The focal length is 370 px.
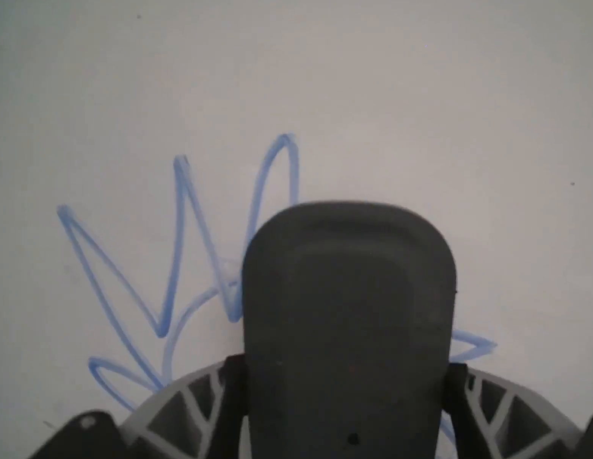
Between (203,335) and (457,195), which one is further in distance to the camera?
(203,335)

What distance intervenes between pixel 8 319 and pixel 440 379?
0.542 feet

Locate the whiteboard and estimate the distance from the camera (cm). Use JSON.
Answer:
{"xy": [395, 44], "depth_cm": 10.5}

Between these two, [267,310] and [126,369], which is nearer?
[267,310]

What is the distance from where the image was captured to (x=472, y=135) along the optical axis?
0.106 metres

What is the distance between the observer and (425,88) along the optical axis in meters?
0.106

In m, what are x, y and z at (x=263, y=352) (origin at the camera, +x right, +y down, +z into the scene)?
(-0.010, 0.035, 0.104)

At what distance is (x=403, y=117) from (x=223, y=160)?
2.24 inches

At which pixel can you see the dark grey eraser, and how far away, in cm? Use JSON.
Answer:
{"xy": [347, 297], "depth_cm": 9.7}

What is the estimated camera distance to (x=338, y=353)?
99mm

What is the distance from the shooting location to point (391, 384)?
9.9 cm

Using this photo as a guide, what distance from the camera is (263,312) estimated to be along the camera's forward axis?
10.2 cm

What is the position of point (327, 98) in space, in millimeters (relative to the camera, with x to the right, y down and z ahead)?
(9, -39, 111)

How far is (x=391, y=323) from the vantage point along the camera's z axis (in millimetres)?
97

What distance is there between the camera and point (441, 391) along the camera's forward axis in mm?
99

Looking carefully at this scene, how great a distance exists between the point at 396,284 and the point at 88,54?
12.1cm

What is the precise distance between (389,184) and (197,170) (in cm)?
6.0

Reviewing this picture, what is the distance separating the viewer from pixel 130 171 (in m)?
0.124
